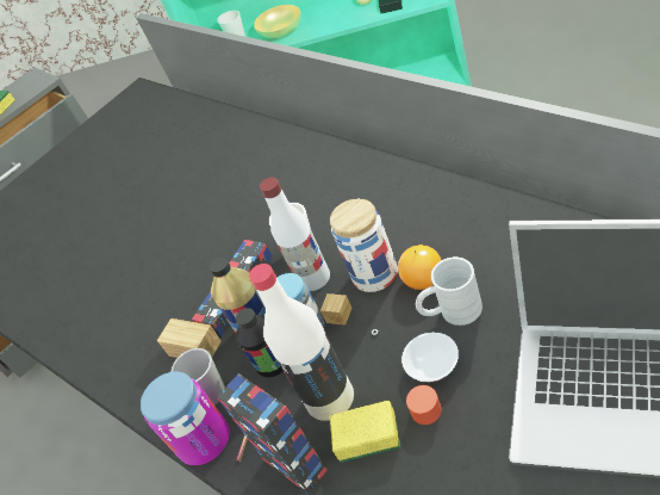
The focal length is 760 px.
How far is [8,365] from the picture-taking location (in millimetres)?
2549

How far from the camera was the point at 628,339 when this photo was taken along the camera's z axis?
1.061 metres

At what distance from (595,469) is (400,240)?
1.725 ft

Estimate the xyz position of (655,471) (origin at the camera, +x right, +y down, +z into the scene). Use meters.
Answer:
(0.407, 0.280, 0.932)

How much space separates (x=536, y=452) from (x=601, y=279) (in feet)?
0.819

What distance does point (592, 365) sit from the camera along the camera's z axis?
1.051 m

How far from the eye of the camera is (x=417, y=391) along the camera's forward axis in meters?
1.086

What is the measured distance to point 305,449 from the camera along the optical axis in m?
1.026

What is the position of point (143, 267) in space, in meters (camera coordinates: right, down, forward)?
(-0.358, 0.038, 1.487)

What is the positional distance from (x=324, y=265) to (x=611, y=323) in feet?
1.590

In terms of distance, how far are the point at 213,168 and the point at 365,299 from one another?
54.1 centimetres

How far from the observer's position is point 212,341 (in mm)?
1283

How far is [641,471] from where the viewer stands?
0.937m

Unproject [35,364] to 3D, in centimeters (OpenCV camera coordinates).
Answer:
(-99.1, 39.2, 264.5)

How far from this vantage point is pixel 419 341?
45.61 inches

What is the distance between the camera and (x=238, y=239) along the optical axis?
1.463 m

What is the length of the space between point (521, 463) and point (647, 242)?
334mm
